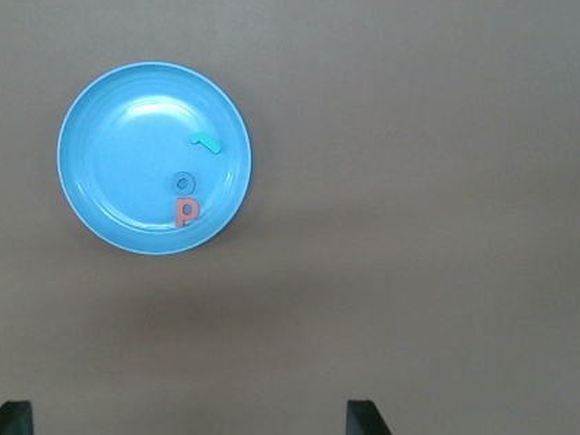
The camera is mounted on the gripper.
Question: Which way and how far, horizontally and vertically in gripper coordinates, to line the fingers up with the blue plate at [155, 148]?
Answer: 63mm left and 92mm up.

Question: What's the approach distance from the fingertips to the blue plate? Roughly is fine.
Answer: 406mm.

